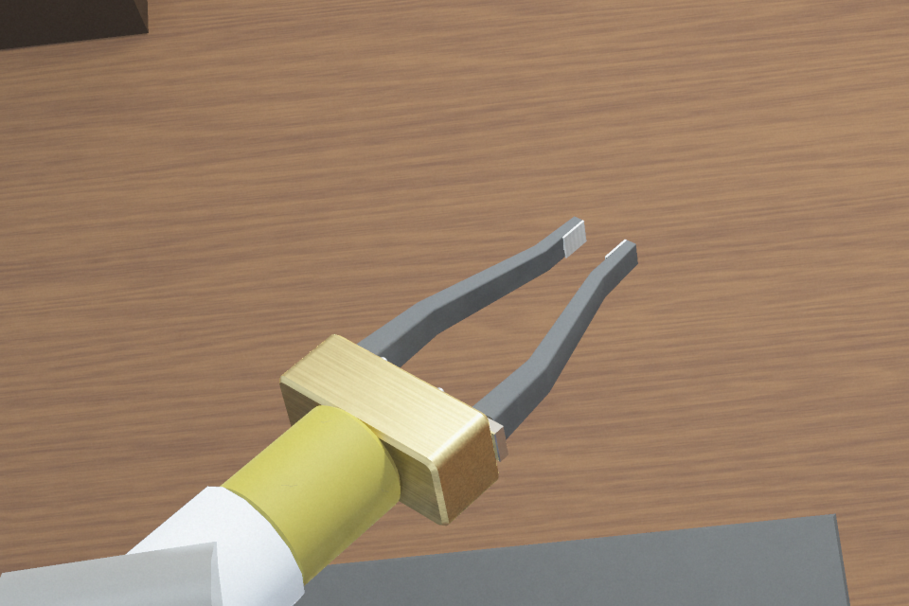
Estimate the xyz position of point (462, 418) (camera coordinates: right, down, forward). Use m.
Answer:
(0.003, 0.048, 0.824)

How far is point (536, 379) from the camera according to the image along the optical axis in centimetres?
85.4

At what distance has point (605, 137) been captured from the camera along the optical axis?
2110mm

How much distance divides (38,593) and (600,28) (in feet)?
4.890

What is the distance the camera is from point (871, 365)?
200.1cm

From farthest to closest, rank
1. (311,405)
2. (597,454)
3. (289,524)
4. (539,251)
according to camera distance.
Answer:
(597,454) > (539,251) > (311,405) > (289,524)

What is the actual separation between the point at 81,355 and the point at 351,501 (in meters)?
1.299

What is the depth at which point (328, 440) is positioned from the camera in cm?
81.7

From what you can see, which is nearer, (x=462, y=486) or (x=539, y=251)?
(x=462, y=486)

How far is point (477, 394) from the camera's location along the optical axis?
6.625 feet

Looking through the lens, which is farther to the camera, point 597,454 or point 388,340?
point 597,454

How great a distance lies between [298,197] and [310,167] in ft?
0.121

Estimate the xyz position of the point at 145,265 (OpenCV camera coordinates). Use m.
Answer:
(-0.327, -0.040, 2.095)

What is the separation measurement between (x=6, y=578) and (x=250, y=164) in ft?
4.527

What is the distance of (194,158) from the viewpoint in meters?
2.135

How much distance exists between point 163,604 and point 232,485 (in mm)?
74

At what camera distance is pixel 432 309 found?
89.7 centimetres

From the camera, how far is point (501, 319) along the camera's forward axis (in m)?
2.046

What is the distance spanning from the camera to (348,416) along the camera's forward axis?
825 millimetres

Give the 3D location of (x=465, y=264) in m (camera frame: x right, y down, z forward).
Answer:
(0.011, -0.040, 2.070)

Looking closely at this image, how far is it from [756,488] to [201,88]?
0.739 metres

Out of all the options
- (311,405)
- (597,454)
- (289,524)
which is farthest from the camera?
(597,454)
